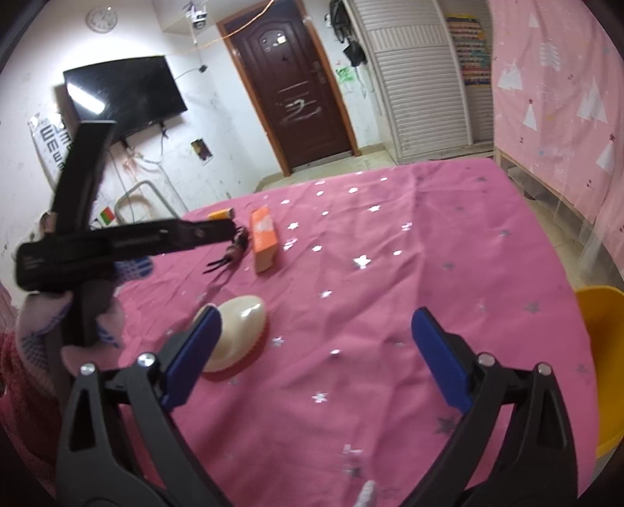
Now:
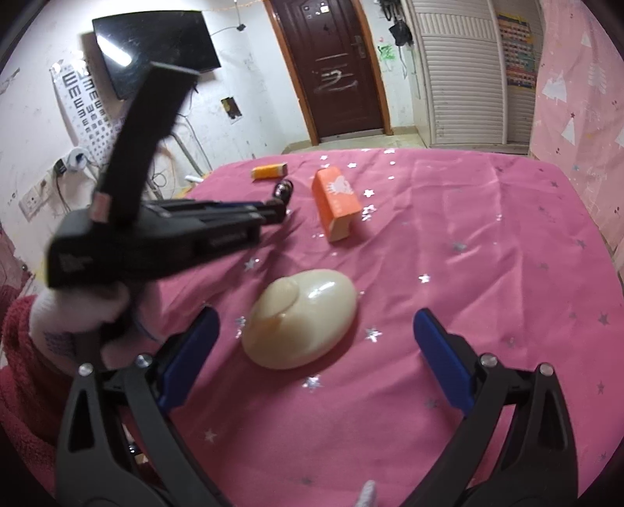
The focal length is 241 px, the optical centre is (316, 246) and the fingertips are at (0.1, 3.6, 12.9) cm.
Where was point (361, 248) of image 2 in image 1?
[278, 274]
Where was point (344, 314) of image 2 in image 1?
[257, 328]
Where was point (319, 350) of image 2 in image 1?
[237, 356]
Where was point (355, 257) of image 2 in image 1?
[273, 282]
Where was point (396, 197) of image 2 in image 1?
[316, 225]
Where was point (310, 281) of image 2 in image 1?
[233, 306]
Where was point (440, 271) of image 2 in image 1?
[341, 285]
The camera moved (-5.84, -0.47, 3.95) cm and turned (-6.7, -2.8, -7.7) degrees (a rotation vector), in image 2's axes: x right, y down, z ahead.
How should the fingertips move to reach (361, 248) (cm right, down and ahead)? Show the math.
In image 1: (278, 274)
Lens distortion: small
Corrected for the turn = (278, 274) rotated by (6.7, 2.8, 7.7) degrees = (289, 241)
Shift in x = 289 - 361 = -72 px
Pixels from centre = 289 - 316 = -27 px
Depth = (focal length * move right - pixels from centre * move ahead) / shift = (241 * (-5.84) - (-27) * 3.95) / (-72) = (-1407.44 - (-106.65)) / (-72) = -1300.79 / (-72) = 18.1 cm
Right of the camera = (x - centre x) * depth / focal length = (361 - 316) * 18.1 / 241 = 3.4 cm
Down from the camera = (y - centre y) * depth / focal length = (248 - 246) * 18.1 / 241 = 0.2 cm
Offset = (right, down, depth) - fingertips = (3.4, 0.2, 18.1) - (0.1, 3.6, 12.9) = (3.3, -3.4, 5.2) cm
Between the fingers? no
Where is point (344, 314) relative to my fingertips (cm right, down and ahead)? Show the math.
In image 1: (257, 328)
Lens distortion: too large to triangulate
Estimated depth ~ 13.1 cm
Right of the camera = (x - centre x) * depth / focal length = (344 - 316) * 13.1 / 241 = 1.5 cm
Down from the camera = (y - centre y) * depth / focal length = (314 - 246) * 13.1 / 241 = 3.7 cm
Offset = (right, down, depth) - fingertips = (1.5, 3.7, 13.1) - (0.1, 3.6, 12.9) = (1.4, 0.1, 0.2) cm
Between the fingers? yes
